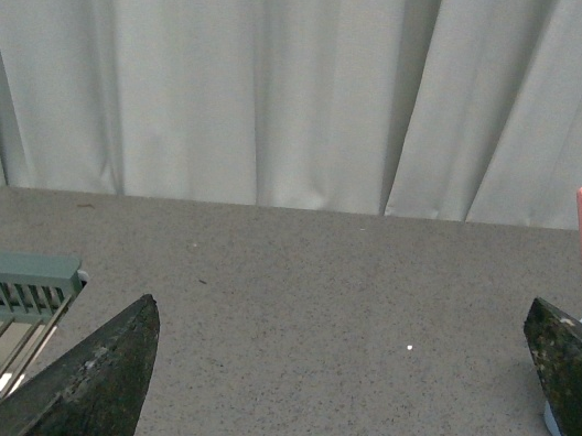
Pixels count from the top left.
<question>In this picture, how far from the camera is the point at [187, 403]?</question>
<answer>38.0 cm</answer>
<question>What's the 3D distance the point at [88, 236] to the point at [187, 403]?</question>
<answer>30.4 cm</answer>
<question>Give an estimate of the distance between the point at [205, 270] and the point at [289, 47].</question>
<answer>29.6 cm</answer>
<question>What is the depth value of the point at [11, 11]?</question>
<answer>54.1 cm</answer>
<question>From where this photo was taken, how far away is the point at [289, 47]?</question>
<answer>55.7 cm</answer>
<question>What's the camera's distance to the point at [205, 270]?</question>
<answer>53.6 cm</answer>
